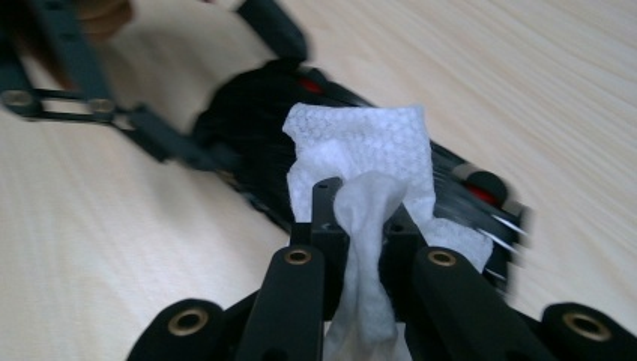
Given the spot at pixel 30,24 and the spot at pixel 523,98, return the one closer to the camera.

the spot at pixel 30,24

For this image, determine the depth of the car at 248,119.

roughly 5.8 inches

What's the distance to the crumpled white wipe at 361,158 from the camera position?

roughly 3.5 inches

